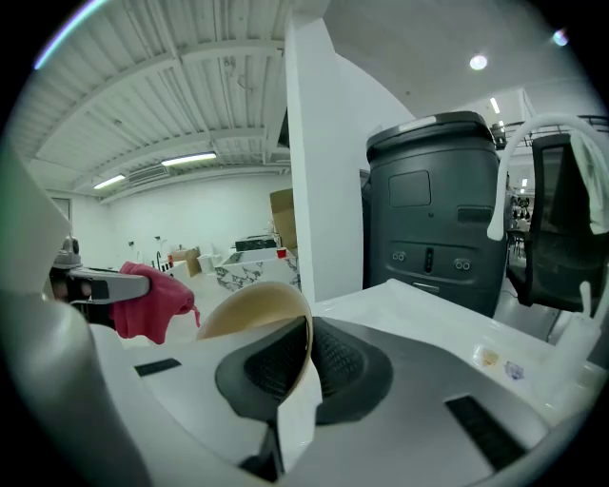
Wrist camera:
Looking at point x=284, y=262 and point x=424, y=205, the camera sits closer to point x=424, y=205.
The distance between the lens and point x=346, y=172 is 536 mm.
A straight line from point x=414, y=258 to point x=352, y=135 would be 570 mm long.
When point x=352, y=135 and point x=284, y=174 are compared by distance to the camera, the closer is point x=352, y=135.
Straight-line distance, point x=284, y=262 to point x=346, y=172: 565 mm.
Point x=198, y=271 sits 3469 mm from the camera.
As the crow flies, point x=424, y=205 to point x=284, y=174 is 4545 mm.
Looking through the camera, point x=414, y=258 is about 469 mm away.
